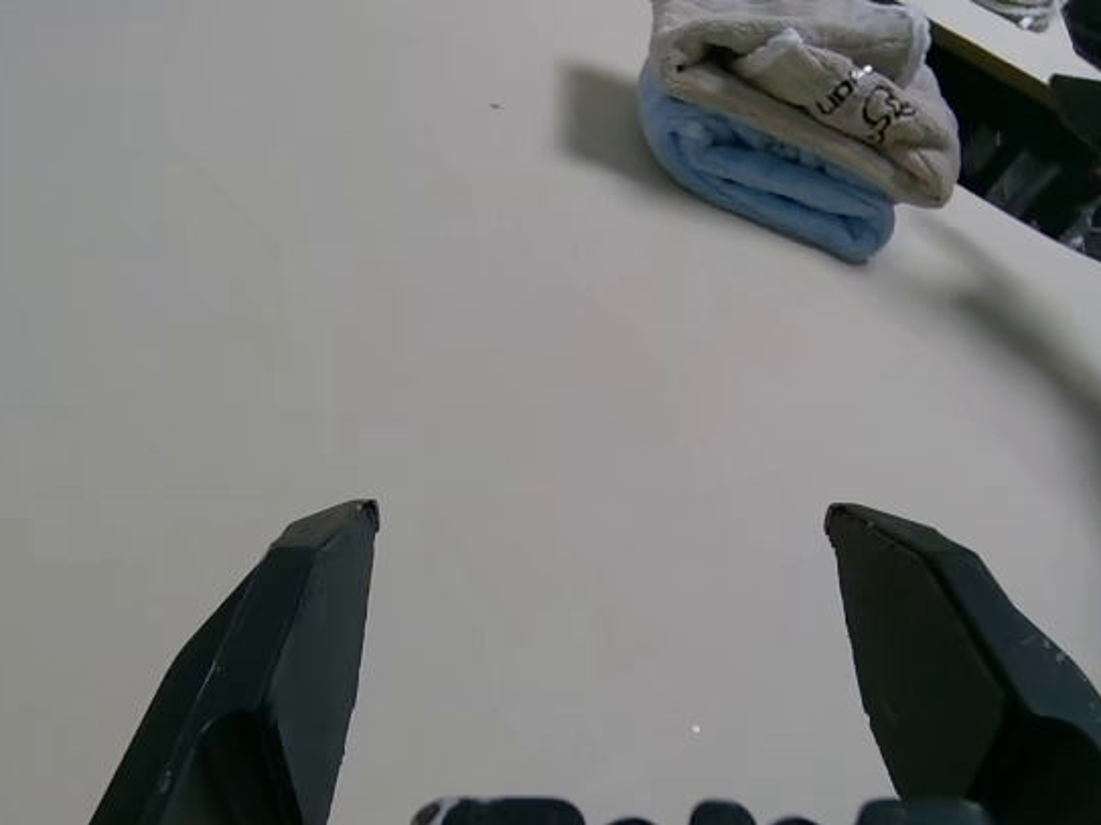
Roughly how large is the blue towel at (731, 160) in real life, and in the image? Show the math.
Physical size ≈ 15.6 cm
Opposite edges: (639, 110), (885, 244)
Apparent size = √((885 - 639)² + (244 - 110)²) = 280 px
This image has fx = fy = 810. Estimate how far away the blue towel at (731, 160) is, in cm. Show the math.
Depth = focal length · physical size / apparent size = 810 · 15.6 / 280 = 45.1 cm
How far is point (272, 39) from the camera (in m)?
0.402
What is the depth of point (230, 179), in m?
0.326
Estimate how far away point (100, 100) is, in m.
0.332
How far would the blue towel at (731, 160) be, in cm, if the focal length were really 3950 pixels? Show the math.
Depth = focal length · physical size / apparent size = 3950 · 15.6 / 280 = 220.1 cm
